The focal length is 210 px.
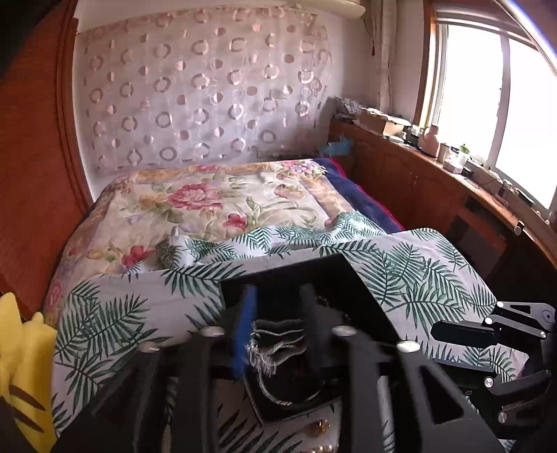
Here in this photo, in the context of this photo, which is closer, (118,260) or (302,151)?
(118,260)

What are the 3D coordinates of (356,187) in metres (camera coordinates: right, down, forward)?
(0.444, -0.282, 1.133)

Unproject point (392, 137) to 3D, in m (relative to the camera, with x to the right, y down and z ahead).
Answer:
(0.889, -0.774, 1.370)

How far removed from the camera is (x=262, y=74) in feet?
4.780

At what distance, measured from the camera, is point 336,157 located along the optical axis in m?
1.690

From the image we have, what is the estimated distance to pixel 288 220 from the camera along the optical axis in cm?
84.0

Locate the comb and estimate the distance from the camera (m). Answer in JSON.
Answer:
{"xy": [272, 345], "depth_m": 0.171}

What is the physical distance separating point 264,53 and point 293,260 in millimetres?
1916

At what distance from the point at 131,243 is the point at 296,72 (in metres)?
1.866

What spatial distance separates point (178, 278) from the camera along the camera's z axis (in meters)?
0.244

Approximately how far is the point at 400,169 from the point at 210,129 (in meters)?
1.584

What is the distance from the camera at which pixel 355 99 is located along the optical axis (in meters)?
1.830

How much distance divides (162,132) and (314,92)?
1.432m

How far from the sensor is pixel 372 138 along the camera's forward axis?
1488mm

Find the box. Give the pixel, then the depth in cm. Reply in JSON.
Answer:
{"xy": [348, 289], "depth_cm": 20.7}

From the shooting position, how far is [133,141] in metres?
1.429

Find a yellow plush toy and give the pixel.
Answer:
(21,366)

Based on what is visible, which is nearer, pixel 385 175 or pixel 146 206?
pixel 146 206

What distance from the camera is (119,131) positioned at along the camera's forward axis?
1.310m

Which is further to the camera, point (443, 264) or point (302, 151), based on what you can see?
point (302, 151)
